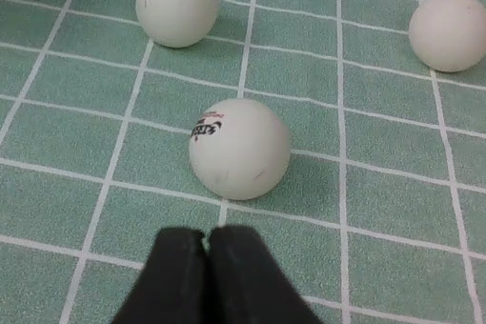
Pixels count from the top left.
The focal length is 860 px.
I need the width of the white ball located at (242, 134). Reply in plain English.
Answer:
Somewhere near 0.040 m.
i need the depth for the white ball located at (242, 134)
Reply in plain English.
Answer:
About 0.331 m from the camera.
